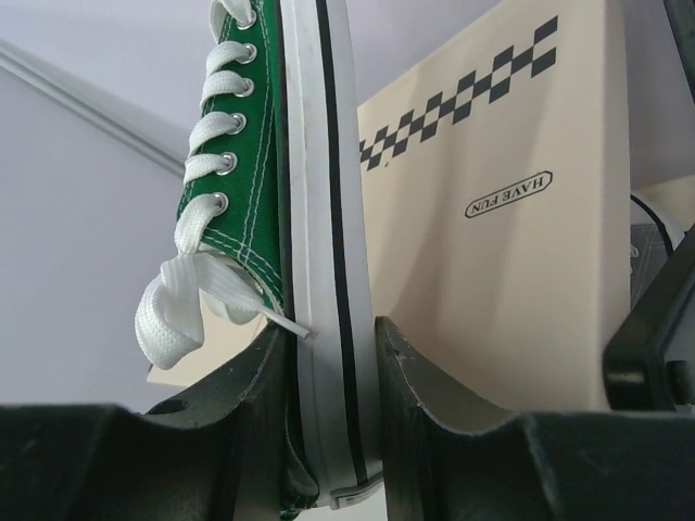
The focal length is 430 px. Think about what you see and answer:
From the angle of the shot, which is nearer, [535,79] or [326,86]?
[326,86]

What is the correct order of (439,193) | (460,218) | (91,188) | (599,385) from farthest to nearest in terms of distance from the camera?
1. (91,188)
2. (439,193)
3. (460,218)
4. (599,385)

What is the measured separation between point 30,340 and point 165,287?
0.724m

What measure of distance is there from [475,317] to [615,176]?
2.72 inches

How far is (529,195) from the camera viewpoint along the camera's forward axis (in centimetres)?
16.5

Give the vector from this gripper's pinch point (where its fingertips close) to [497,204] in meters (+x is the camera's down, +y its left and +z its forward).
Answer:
(-0.045, -0.066, 0.026)

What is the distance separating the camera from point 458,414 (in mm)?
68

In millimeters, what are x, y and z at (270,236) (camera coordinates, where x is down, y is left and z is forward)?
(-9, 25, 138)

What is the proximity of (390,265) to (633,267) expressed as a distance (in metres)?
0.171

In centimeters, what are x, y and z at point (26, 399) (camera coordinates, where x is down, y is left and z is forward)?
(21.9, 51.8, 67.9)

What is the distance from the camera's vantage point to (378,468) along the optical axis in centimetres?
12.3

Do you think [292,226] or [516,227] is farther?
[516,227]

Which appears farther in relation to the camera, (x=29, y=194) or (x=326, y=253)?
(x=29, y=194)

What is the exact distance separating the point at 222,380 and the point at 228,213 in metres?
0.069

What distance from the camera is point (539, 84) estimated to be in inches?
7.54

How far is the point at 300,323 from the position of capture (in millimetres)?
122

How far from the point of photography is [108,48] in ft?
1.782

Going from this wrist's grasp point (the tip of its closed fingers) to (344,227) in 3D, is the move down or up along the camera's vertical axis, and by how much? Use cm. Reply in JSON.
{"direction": "up", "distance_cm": 3.1}

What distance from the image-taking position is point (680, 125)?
0.998 ft

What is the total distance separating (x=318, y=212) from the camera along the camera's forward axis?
12.7 centimetres

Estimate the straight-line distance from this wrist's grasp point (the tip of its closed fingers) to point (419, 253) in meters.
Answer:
0.068

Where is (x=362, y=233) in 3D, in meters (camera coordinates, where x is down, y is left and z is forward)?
(-0.009, -0.004, 0.129)

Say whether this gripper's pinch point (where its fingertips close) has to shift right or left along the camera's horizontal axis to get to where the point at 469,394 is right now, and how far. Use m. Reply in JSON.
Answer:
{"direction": "right", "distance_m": 0.026}

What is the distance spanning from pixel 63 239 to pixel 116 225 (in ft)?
0.278

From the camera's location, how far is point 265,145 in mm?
149

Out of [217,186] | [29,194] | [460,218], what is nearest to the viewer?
[217,186]

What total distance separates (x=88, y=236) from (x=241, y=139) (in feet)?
2.322
